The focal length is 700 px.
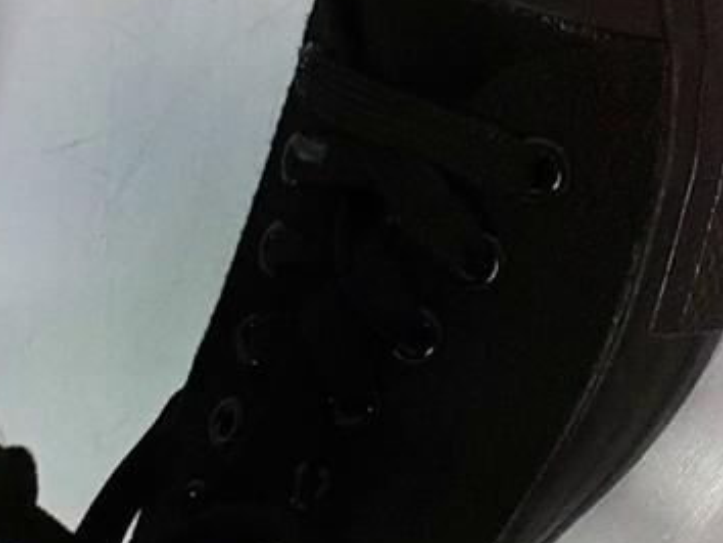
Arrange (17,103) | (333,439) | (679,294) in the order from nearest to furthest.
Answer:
1. (679,294)
2. (333,439)
3. (17,103)

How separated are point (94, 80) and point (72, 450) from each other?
17.0 centimetres

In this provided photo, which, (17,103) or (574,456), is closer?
(574,456)

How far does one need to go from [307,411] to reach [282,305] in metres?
0.02

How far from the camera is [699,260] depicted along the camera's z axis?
3.60 inches

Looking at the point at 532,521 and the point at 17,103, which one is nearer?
the point at 532,521

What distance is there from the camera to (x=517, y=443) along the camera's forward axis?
0.10 metres

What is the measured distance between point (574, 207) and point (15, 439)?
1.217 ft

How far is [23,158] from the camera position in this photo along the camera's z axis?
13.84 inches

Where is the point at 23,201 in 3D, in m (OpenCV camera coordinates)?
(-0.182, -0.039, 0.348)

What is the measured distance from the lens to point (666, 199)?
0.09 m

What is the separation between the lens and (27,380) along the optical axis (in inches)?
13.61

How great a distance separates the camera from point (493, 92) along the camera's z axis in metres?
0.09

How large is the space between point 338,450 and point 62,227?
24.2 centimetres

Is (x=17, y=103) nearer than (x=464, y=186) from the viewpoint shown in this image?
No

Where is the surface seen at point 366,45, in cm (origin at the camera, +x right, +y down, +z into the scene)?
(0.1, -3.6, 10.8)

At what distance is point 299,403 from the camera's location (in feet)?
0.37

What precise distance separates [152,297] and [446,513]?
16.7cm

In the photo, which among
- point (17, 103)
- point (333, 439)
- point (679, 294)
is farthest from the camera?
point (17, 103)

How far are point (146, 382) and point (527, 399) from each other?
183 millimetres

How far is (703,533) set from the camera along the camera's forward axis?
11.3 cm

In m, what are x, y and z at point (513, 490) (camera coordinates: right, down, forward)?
(0.024, 0.034, 0.104)

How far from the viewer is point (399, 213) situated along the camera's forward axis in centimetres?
10.5
